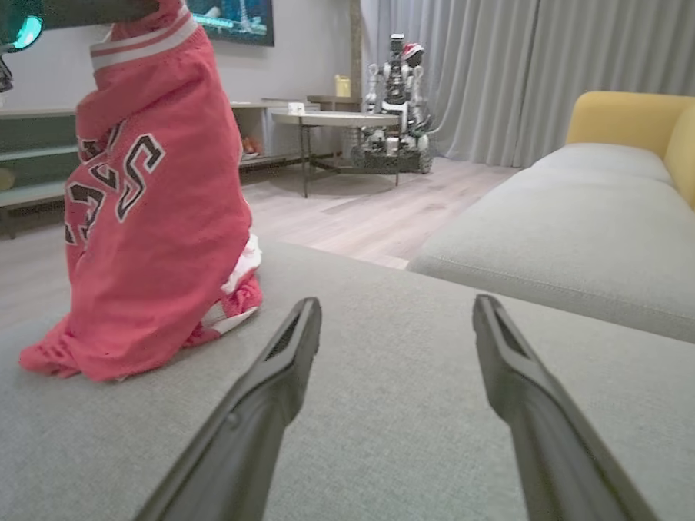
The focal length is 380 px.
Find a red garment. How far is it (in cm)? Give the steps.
Location: (159, 221)
Edges: (130, 376), (207, 36)
Size in the image = √((207 - 130)² + (376 - 36)²) = 349 px
True size ≈ 27.3 cm
Distance from the camera = focal length · true size / size in the image = 380 · 27.3 / 349 = 29.7 cm
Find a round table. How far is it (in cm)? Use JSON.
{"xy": [329, 118], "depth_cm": 210.2}
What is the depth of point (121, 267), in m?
0.284
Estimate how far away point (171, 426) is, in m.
0.258
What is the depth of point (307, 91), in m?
3.177
